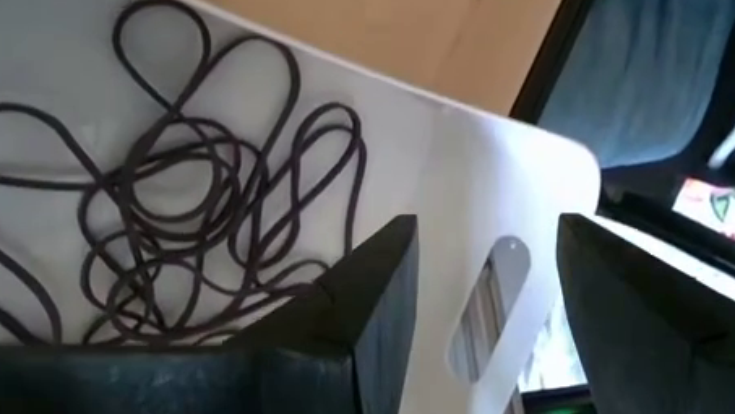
- In a straight line, how far is the smooth white plastic tub seen at 459,161 from the fingertips? Round it.
- Approx. 4 inches.
